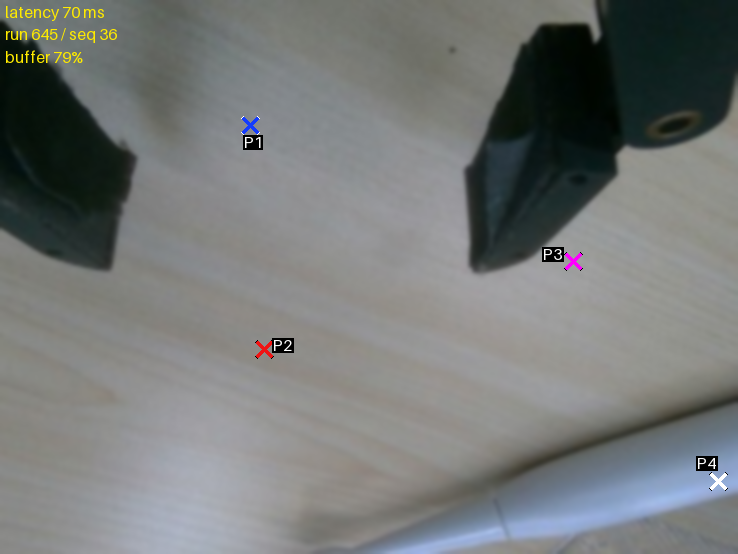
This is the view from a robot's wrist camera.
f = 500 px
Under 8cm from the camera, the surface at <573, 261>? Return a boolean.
False
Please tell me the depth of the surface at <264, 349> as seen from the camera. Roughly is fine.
The camera is 15cm from the surface at <264, 349>.
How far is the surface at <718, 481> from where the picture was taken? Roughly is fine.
The depth is 17cm.
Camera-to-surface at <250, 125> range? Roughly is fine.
12cm, roughly.
